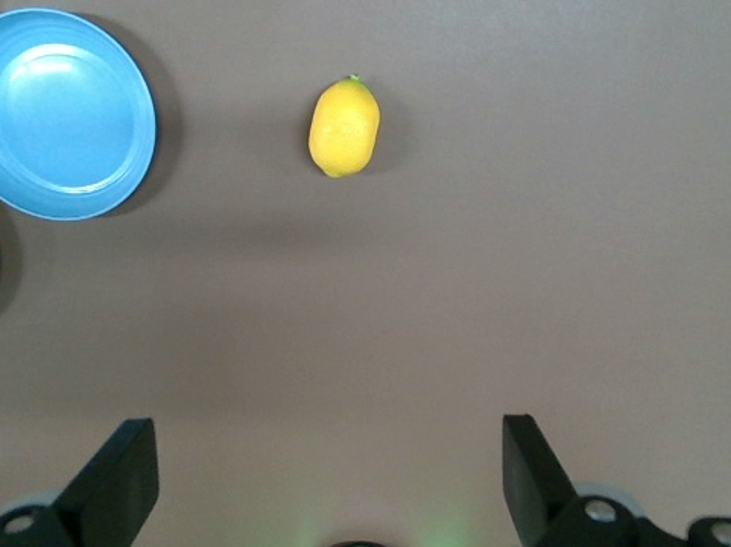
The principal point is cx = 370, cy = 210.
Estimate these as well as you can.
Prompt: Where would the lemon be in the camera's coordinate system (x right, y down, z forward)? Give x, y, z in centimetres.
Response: (-2.2, -7.1, 50.7)

